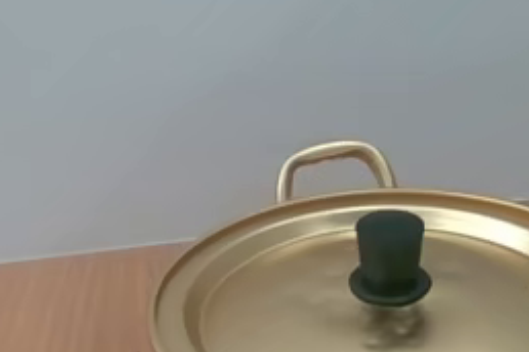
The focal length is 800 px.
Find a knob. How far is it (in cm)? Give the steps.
Pixel: (388, 277)
Opposite edges: (390, 211), (390, 305)
Size in the image = 305 - 211 = 94 px
Actual size: about 3.2 cm
Depth = focal length * actual size / size in the image = 800 * 3.2 / 94 = 27.2 cm
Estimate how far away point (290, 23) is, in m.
0.434
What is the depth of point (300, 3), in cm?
42.9
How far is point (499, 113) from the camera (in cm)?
46.1
